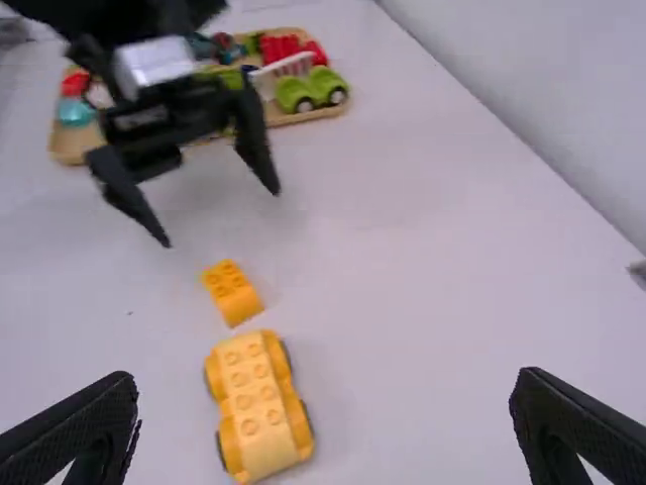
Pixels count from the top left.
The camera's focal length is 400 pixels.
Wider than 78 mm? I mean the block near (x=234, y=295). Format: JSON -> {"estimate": false}
